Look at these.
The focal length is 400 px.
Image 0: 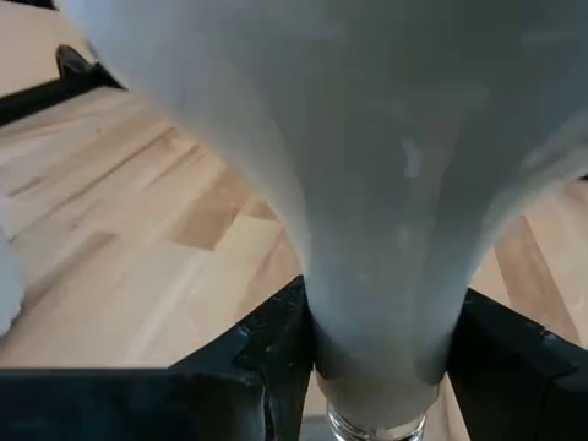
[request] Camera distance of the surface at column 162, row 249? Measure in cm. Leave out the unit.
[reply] 28.6
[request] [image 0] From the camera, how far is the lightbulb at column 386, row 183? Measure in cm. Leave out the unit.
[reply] 5.6
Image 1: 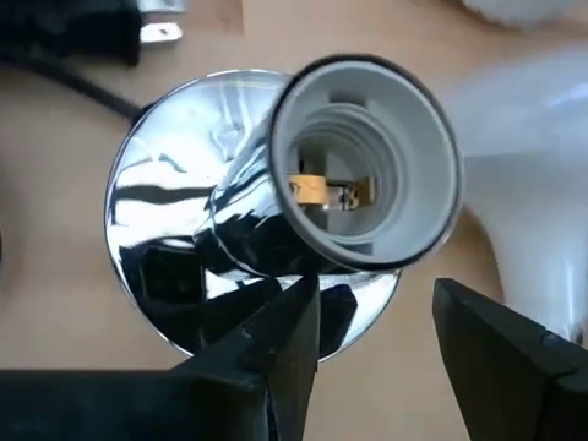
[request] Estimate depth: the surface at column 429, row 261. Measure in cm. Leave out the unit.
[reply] 17.6
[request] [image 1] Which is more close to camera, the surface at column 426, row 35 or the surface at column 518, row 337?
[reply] surface at column 518, row 337
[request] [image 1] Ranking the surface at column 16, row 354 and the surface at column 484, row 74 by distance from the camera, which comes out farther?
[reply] surface at column 484, row 74
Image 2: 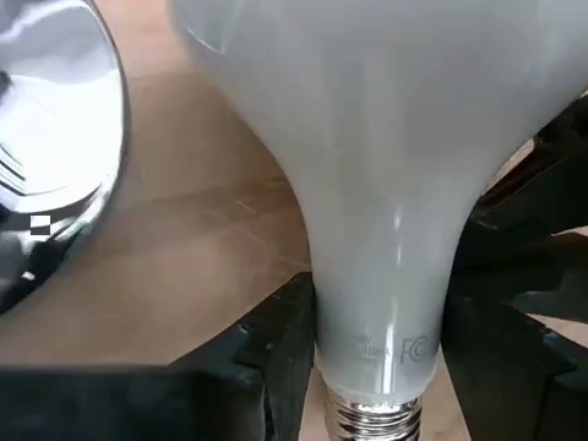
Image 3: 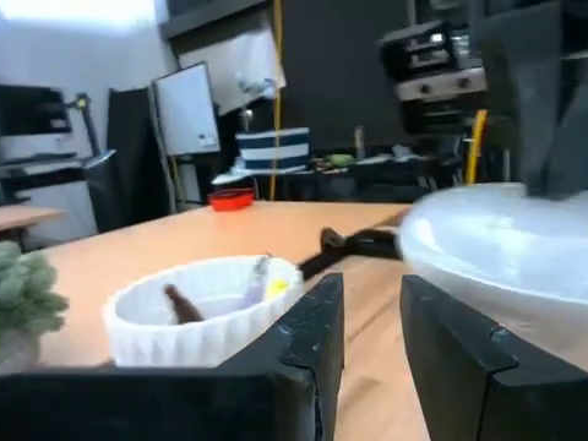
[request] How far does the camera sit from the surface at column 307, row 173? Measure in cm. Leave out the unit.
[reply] 229.8
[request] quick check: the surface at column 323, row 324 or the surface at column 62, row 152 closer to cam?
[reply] surface at column 323, row 324
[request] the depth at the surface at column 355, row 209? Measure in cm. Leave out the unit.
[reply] 105.5
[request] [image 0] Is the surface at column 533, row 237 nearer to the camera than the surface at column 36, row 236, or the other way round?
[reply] surface at column 36, row 236
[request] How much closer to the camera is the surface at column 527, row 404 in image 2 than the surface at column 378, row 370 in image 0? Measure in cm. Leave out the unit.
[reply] 2.2
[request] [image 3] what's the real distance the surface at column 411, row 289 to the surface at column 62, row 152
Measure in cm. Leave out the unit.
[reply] 351.9
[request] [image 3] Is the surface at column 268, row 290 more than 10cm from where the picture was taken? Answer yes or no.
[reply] yes
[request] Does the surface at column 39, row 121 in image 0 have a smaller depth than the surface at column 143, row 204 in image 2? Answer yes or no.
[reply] no
